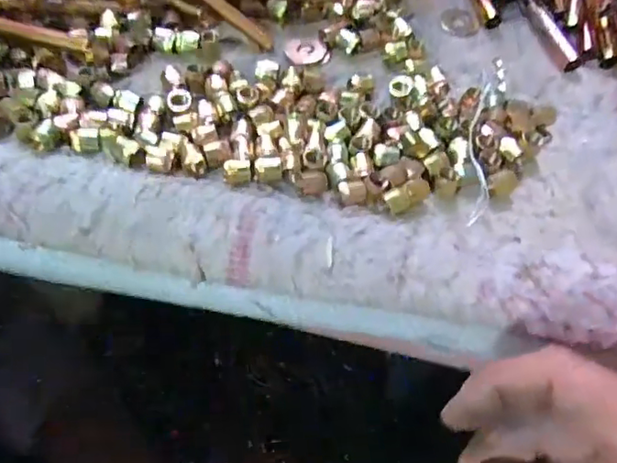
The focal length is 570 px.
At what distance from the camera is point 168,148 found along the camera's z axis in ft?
0.913

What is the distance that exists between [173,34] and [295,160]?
11.6 cm

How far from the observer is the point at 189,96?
0.979 ft

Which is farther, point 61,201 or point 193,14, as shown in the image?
point 193,14

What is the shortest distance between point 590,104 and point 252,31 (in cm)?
20.3

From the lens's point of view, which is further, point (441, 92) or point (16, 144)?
point (441, 92)

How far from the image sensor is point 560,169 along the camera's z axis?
0.312 m

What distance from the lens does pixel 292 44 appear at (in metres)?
0.344

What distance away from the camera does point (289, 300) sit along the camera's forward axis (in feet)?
0.849

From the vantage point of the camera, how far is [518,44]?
36.4cm

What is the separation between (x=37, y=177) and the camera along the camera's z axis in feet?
0.861

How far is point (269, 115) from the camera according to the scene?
0.299 metres

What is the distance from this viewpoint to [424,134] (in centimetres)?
30.3

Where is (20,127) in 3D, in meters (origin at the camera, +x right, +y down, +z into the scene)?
(-0.141, -0.051, 0.272)

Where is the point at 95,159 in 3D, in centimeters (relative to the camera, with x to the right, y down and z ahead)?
(-10.4, -3.5, 27.3)

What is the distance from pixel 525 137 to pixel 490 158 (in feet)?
0.082

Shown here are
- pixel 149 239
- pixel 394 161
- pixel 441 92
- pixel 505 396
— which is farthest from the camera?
pixel 441 92

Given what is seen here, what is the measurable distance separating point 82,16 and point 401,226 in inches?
8.62

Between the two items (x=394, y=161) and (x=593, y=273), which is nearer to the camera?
(x=593, y=273)

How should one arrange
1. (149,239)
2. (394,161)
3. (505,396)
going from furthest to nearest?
(394,161) > (149,239) > (505,396)

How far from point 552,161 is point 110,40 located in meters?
0.253

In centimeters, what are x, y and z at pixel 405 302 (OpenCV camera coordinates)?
(4.2, 3.1, 25.1)

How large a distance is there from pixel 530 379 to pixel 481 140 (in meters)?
0.155
